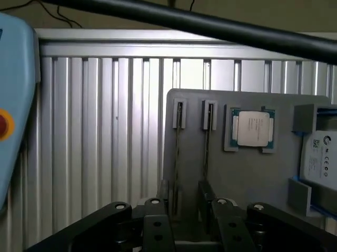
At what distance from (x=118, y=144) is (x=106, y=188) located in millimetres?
60

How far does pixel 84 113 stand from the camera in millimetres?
270

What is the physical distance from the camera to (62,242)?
0.242ft

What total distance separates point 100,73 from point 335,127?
0.273 metres

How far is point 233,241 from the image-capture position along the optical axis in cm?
7.3

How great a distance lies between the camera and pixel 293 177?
0.867 ft

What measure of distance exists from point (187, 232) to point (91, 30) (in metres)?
0.288

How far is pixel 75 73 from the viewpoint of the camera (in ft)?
0.876

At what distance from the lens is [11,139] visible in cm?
23.3

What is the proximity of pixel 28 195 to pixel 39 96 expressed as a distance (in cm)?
13.2

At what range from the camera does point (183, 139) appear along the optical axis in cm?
26.4

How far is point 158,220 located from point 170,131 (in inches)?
7.05

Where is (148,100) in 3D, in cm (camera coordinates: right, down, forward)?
(-2.5, -3.6, 26.8)

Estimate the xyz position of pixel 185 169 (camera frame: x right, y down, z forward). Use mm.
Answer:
(22, 52, 264)

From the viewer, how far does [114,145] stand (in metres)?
0.270

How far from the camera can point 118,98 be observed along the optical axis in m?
0.269

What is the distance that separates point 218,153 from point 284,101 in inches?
4.19

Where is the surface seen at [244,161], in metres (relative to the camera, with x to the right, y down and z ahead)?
(0.098, 0.042, 0.264)
